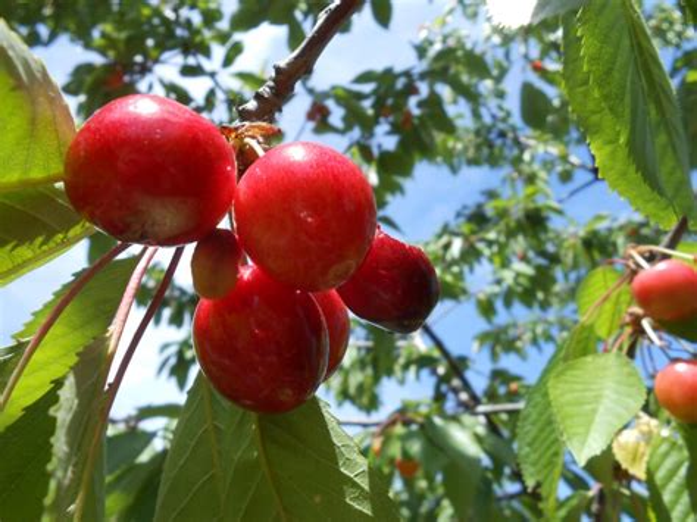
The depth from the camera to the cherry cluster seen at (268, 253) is 0.148 meters.
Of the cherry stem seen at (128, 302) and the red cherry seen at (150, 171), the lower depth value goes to the red cherry.
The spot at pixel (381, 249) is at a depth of 0.171 meters.
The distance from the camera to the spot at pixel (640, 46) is 0.177 meters.
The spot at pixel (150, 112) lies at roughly 0.147 meters from the camera.
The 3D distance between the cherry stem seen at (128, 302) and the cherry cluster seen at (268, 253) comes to 0.033 meters.
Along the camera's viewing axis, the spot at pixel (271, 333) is 0.156 meters out.
